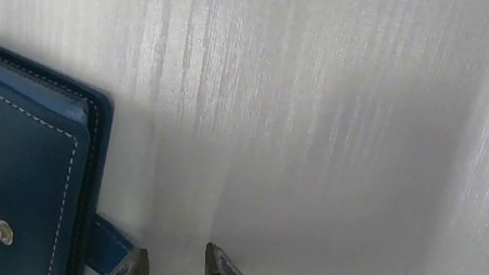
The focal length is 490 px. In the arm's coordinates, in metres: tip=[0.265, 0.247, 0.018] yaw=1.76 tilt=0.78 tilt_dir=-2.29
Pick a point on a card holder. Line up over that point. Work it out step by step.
Card holder: at (19, 131)
Where the gripper would land: (189, 250)
Error right in the image ≈ -0.052 m
Error up in the image ≈ 0.035 m
Image right, in the arm's axes = (cos(yaw), sin(yaw)) = (cos(1.76), sin(1.76)) = (-0.188, 0.982)
Image up, in the arm's axes = (-sin(yaw), cos(yaw)) = (-0.982, -0.188)
Move = error right × image right + error up × image up = -0.052 × (-0.188, 0.982) + 0.035 × (-0.982, -0.188) = (-0.025, -0.058) m
Goal = tip + move = (0.265, 0.247) + (-0.025, -0.058) = (0.240, 0.189) m
Distance to move = √((-0.025)² + (-0.058)²) = 0.063 m
Already lined up (within 0.02 m)? 0.063 ≥ 0.02, so no
